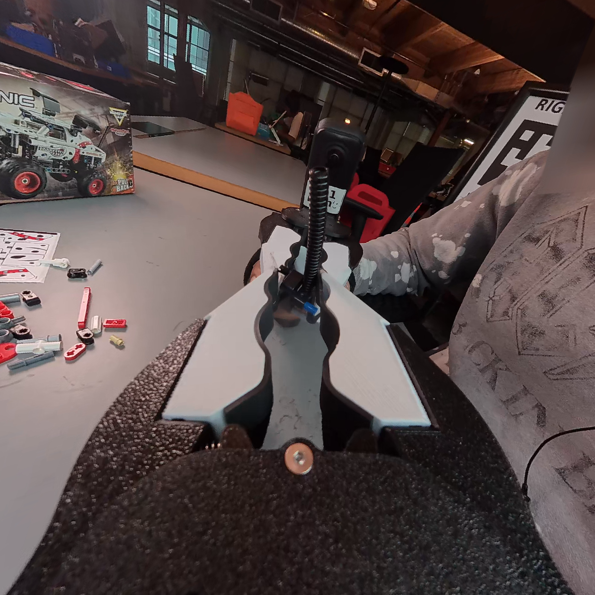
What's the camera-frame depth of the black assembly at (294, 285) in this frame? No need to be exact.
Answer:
0.14 m
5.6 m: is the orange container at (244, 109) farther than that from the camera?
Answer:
No
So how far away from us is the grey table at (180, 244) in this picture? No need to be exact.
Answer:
0.38 m
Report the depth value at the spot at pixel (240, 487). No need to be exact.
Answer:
0.05 m
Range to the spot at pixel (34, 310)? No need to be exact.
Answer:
0.22 m
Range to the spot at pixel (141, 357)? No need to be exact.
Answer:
0.22 m
